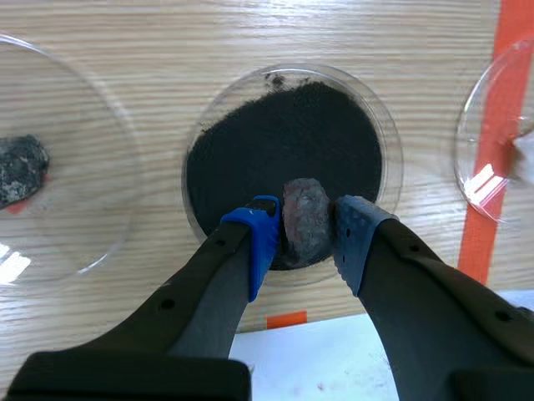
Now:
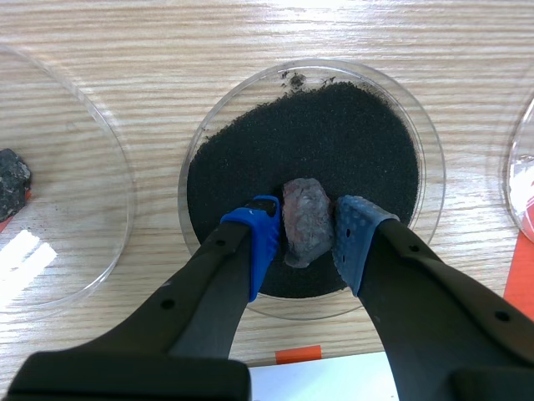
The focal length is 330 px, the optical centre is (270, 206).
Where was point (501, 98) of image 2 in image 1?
[446, 92]
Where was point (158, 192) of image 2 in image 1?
[163, 173]
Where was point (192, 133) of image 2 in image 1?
[193, 121]
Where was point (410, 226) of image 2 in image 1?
[378, 201]
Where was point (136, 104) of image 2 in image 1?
[143, 95]
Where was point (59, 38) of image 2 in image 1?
[77, 38]
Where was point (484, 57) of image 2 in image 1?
[431, 57]
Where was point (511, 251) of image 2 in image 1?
[463, 221]
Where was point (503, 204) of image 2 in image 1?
[453, 180]
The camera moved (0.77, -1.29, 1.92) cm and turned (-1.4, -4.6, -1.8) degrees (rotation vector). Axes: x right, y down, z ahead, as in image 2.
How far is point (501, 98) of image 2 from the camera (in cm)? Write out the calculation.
Same point in image 1: (446, 92)
Lens distortion: small
Corrected for the turn = (446, 92) rotated by (1.4, 4.6, 1.8) degrees = (487, 83)
Disparity in y = 83 − 98 = -15 px
Pixels from centre = 83 − 206 = -123 px
Depth = (focal length × move down − pixels from centre × move ahead) ÷ disparity = (330 × (-1.29) − (-123) × 1.92) ÷ (-15) = (-425.7 − (-236.16)) ÷ (-15) = -189.54 ÷ (-15) = 12.6 cm
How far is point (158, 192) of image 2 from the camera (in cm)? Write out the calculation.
Same point in image 1: (163, 173)
Lens distortion: small
Corrected for the turn = (163, 173) rotated by (1.4, 4.6, 1.8) degrees = (193, 163)
Disparity in x = 193 − 158 = 35 px
Pixels from centre = 193 − 270 = -77 px
Depth = (focal length × move right − pixels from centre × move ahead) ÷ disparity = (330 × 0.77 − (-77) × 1.92) ÷ 35 = (254.1 − (-147.84)) ÷ 35 = 401.94 ÷ 35 = 11.5 cm
